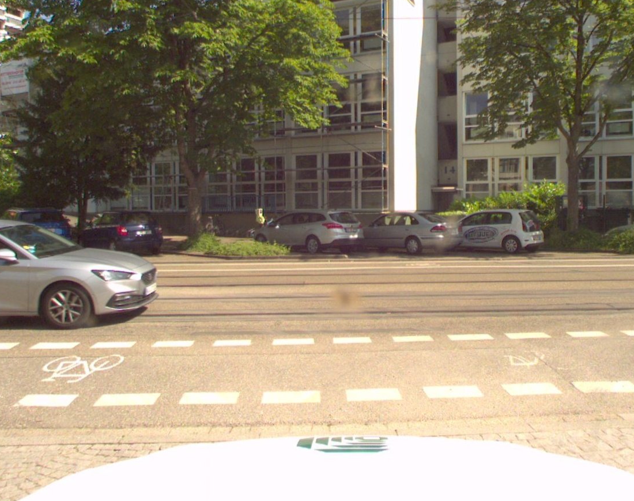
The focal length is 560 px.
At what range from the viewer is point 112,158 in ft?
75.9

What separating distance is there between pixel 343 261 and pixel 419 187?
47.0 feet

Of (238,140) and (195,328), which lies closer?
(195,328)

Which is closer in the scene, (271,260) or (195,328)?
(195,328)

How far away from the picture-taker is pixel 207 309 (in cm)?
856

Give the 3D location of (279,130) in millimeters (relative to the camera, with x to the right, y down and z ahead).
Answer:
(-1848, -5941, 27745)

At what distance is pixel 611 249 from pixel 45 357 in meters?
17.2

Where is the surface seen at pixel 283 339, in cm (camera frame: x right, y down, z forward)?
(-39, 104, 671)

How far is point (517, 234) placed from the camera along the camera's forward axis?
58.5ft

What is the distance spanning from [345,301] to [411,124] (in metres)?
20.9

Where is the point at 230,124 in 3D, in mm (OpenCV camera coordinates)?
(-2959, -4316, 19255)

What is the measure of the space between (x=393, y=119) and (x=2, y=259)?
2079 centimetres

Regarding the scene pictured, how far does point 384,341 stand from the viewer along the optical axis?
260 inches

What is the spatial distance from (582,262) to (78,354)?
13.3m

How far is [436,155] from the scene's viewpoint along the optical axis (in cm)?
3250

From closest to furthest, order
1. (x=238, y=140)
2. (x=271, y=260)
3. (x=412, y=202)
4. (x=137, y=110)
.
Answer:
(x=271, y=260) < (x=238, y=140) < (x=137, y=110) < (x=412, y=202)

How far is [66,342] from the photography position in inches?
273

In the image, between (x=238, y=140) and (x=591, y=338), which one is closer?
(x=591, y=338)

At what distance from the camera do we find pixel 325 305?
888 cm

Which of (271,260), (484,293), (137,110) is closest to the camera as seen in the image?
(484,293)

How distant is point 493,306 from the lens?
27.6 feet

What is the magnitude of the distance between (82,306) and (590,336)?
6.62 meters

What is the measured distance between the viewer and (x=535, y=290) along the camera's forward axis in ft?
32.5
